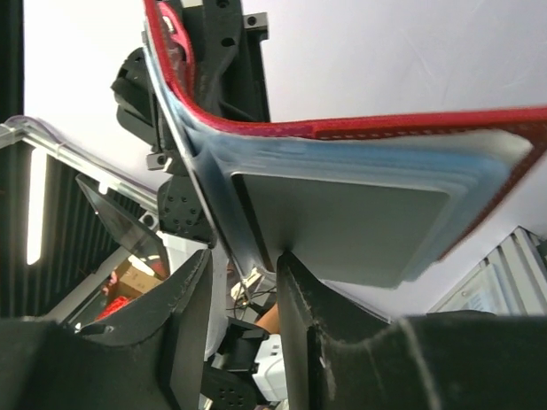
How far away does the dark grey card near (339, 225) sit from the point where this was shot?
0.119 metres
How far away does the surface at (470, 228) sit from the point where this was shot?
0.112 metres
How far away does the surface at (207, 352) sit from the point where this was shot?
0.451 metres
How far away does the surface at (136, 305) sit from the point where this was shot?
0.087 metres
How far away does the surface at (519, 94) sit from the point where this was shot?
0.538 metres
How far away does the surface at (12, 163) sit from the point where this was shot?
2.646 metres
